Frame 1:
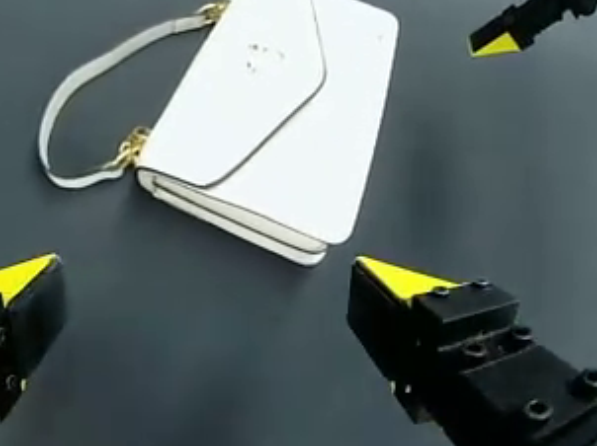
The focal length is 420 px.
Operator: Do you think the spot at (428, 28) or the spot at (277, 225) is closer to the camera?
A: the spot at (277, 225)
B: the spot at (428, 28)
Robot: A: the spot at (277, 225)
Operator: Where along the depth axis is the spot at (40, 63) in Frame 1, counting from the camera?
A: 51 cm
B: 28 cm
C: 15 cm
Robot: B: 28 cm
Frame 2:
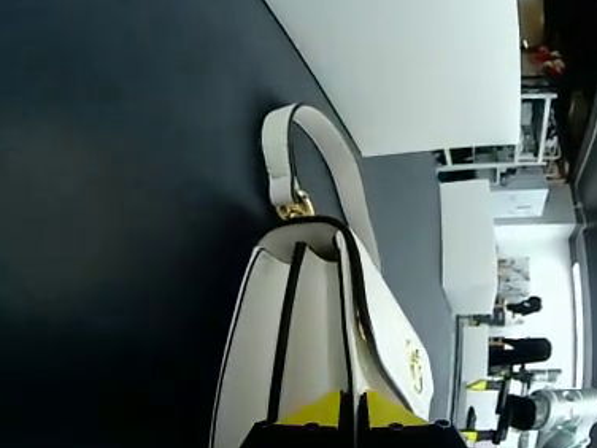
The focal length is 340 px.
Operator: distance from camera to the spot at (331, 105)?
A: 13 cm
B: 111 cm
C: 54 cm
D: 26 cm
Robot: D: 26 cm
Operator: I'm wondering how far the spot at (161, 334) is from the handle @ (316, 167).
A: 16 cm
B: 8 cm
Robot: A: 16 cm
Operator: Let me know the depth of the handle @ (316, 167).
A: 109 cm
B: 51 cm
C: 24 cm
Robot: C: 24 cm
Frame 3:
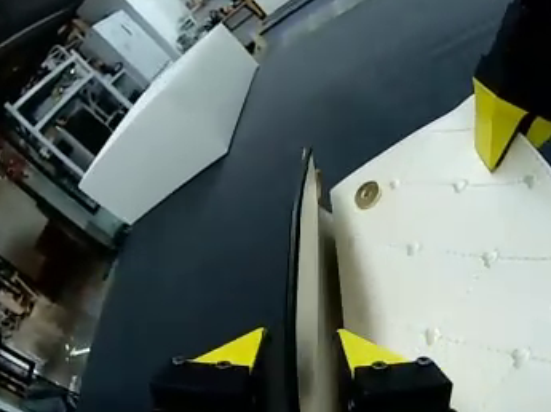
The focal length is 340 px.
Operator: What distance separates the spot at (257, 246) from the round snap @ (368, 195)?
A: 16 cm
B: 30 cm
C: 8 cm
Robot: A: 16 cm
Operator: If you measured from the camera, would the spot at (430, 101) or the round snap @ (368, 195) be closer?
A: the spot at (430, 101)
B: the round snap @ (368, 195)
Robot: B: the round snap @ (368, 195)
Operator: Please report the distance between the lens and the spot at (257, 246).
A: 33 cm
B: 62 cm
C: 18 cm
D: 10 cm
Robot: A: 33 cm
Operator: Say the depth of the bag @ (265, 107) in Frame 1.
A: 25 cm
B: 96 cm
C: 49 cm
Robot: A: 25 cm
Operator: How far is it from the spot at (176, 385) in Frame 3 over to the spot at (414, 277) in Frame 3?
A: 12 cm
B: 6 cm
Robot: A: 12 cm
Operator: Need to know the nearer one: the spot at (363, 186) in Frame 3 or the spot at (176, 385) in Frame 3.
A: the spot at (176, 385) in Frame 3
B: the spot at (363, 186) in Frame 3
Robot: A: the spot at (176, 385) in Frame 3
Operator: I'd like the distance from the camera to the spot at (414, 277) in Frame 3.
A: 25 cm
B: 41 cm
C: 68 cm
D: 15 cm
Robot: D: 15 cm
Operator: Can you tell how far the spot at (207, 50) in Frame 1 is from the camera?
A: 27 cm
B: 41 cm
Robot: A: 27 cm
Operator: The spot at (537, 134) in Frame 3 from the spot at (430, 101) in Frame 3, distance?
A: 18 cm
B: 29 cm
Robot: A: 18 cm
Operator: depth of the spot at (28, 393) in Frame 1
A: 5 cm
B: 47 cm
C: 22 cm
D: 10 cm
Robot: C: 22 cm
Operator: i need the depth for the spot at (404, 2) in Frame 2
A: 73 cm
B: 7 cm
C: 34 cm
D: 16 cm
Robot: D: 16 cm
